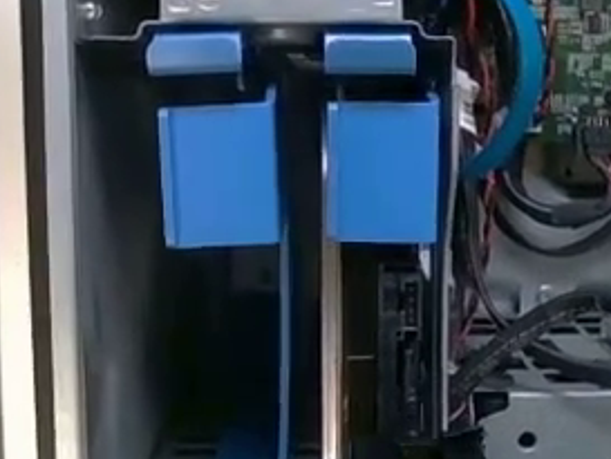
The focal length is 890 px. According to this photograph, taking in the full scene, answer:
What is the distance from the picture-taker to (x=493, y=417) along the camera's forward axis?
229 millimetres

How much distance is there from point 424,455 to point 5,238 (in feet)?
0.723

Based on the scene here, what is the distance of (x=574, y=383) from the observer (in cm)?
22.8

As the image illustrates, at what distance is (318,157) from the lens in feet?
0.576

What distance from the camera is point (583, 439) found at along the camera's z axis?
22.9 centimetres

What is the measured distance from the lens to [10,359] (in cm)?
32.7

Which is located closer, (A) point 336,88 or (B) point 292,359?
(A) point 336,88

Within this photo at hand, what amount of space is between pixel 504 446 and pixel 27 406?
0.597ft

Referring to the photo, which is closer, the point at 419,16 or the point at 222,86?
the point at 222,86

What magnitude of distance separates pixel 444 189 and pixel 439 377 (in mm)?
39

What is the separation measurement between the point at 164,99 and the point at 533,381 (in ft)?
0.418

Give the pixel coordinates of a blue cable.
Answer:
[531, 54]

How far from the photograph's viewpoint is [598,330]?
0.266m

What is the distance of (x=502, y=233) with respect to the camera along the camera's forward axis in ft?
1.023

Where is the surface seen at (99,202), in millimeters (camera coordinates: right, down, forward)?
(-40, -5, 173)

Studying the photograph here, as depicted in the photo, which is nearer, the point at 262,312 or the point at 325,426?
the point at 325,426

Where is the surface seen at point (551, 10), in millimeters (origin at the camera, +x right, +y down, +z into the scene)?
(82, -73, 289)

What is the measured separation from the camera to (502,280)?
31.3 centimetres
